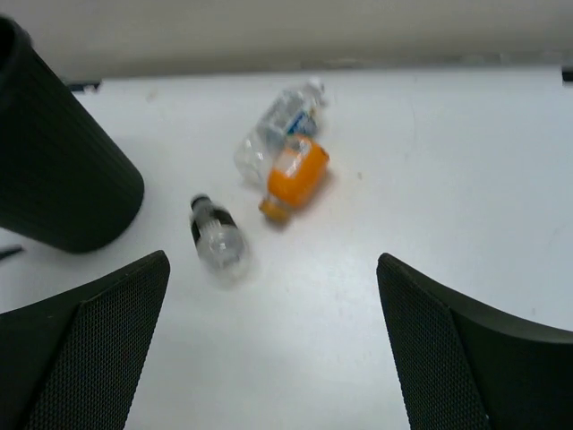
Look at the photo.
Comparing how far pixel (231, 360) and pixel (81, 70) are from the camera, the nearer is pixel (231, 360).
Of pixel (234, 98) and pixel (286, 194), the more remote from the camera is pixel (234, 98).
Comparing pixel (121, 257) with pixel (530, 225), the nearer to the camera is pixel (530, 225).
From the lens, pixel (361, 269) is about 17.8 in away.
